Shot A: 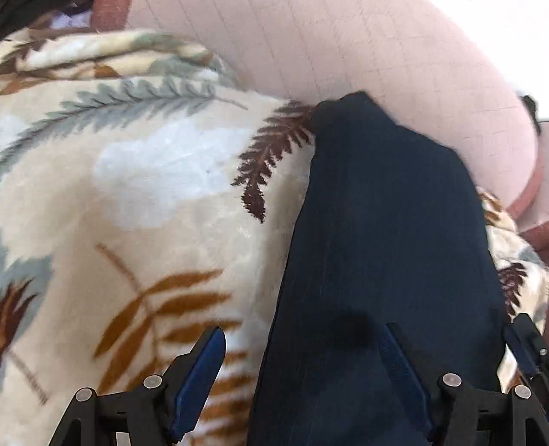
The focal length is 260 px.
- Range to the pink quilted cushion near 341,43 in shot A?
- approx. 8.0 in
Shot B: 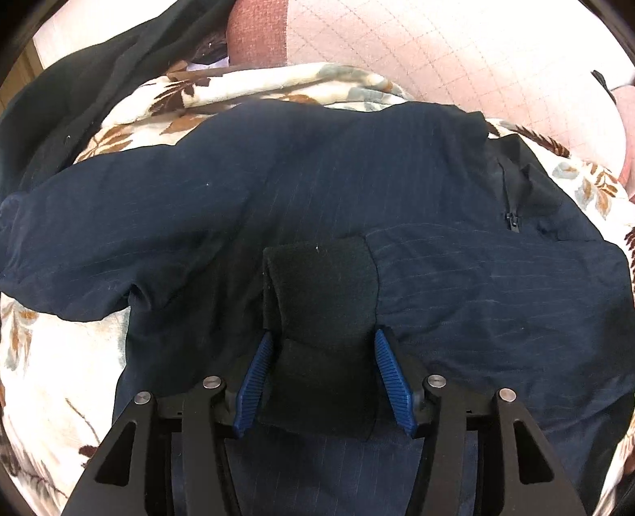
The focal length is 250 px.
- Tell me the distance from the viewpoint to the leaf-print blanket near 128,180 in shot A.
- approx. 6.0 in
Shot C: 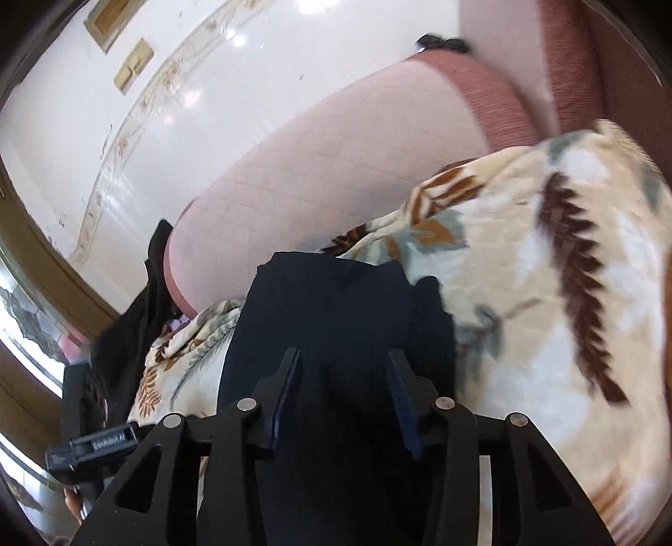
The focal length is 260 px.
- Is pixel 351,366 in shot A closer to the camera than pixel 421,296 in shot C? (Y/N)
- Y
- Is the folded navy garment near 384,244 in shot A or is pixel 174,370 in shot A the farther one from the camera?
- the folded navy garment near 384,244 in shot A
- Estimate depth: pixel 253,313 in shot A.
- approx. 5.9 in
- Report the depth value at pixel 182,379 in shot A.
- approx. 2.8 in
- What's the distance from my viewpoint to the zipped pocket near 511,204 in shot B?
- approx. 5.2 in
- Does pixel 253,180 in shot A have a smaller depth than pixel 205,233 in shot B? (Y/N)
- N
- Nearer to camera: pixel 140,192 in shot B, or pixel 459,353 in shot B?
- pixel 459,353 in shot B
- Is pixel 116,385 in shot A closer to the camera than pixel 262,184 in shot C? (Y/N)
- Y
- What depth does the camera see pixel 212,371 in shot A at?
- approx. 3.6 in
